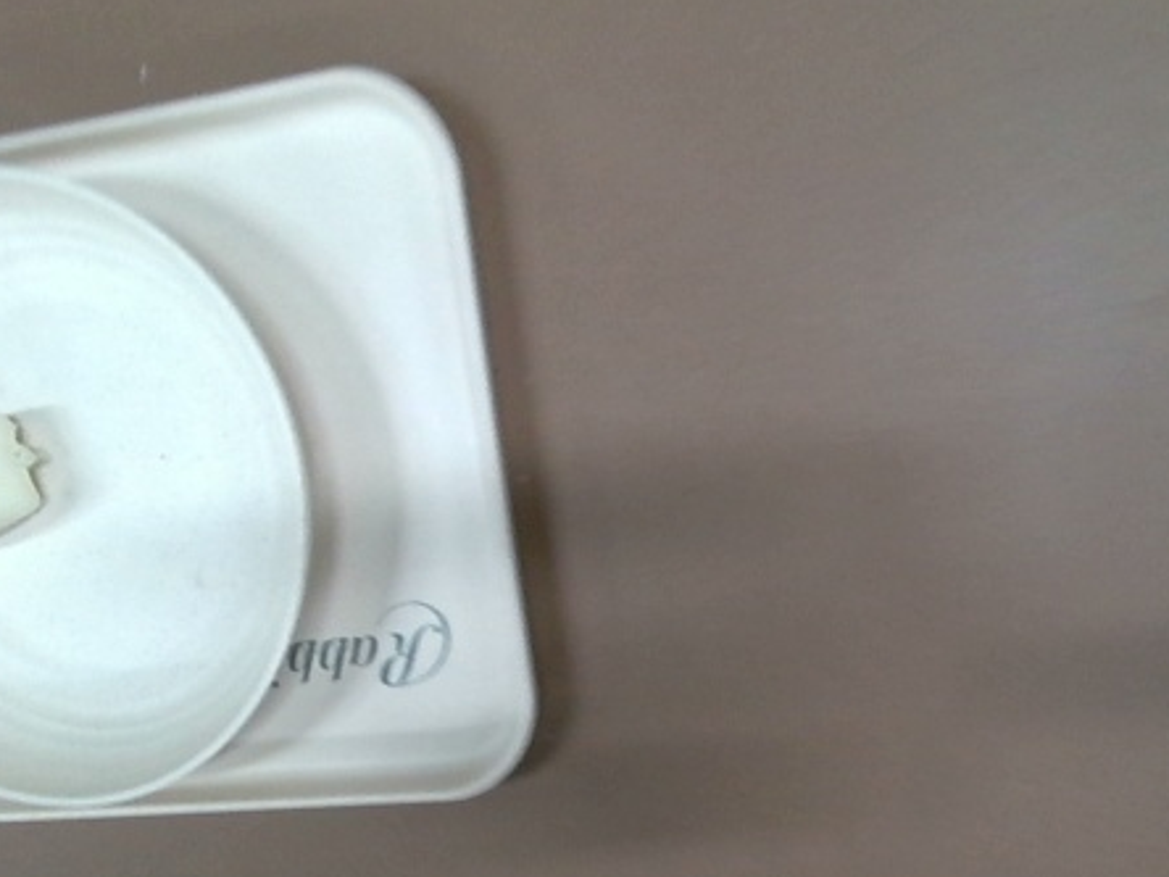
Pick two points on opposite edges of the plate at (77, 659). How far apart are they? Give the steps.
Physical size ≈ 20.0 cm
Edges: (73, 183), (73, 801)
Size in the image = 801 − 183 = 618 px
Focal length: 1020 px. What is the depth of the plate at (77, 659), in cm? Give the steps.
Distance = focal length × physical size ÷ size in the image = 1020 × 20.0 ÷ 618 = 33.0 cm
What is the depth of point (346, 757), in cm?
34.0
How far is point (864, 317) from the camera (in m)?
0.289
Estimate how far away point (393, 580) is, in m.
0.326
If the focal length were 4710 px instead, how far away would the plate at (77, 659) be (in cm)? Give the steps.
Distance = focal length × physical size ÷ size in the image = 4710 × 20.0 ÷ 618 = 152.4 cm
